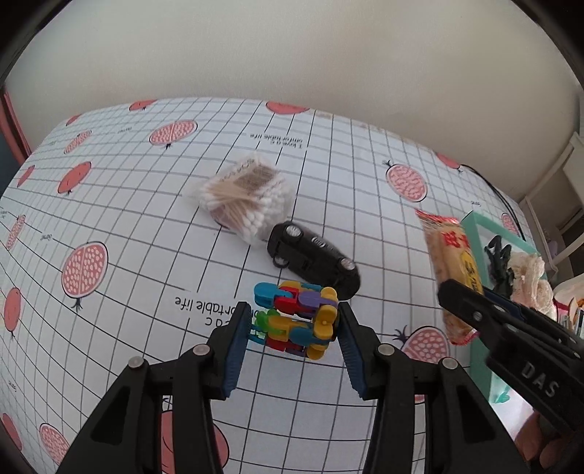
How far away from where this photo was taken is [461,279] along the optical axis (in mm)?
111

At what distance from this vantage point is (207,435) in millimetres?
41

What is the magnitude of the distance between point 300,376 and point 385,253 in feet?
0.423

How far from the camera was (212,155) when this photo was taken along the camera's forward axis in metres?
0.231

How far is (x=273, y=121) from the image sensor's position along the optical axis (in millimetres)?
277

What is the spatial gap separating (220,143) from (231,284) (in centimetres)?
18.0

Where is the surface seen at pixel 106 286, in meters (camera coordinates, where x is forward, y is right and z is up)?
(0.146, -0.161, -0.031)

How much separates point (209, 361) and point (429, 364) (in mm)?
85

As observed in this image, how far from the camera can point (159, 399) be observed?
0.062 m

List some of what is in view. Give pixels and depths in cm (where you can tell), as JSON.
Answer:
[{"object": "teal box", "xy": [475, 218], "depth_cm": 20.7}, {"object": "colourful linked plastic toy", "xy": [298, 317]}, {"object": "packet", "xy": [451, 262], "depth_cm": 11.8}, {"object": "black toy car", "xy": [314, 259], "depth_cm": 15.2}]

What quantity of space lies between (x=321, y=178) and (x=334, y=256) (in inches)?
4.45

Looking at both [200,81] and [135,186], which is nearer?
[135,186]

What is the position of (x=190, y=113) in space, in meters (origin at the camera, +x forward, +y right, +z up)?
(0.278, -0.158, 0.217)

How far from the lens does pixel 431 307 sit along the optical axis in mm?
173

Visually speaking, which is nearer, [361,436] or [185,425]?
[185,425]

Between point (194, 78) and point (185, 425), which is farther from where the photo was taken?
point (194, 78)

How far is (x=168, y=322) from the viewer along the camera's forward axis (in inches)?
5.65

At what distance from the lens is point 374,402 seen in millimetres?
131
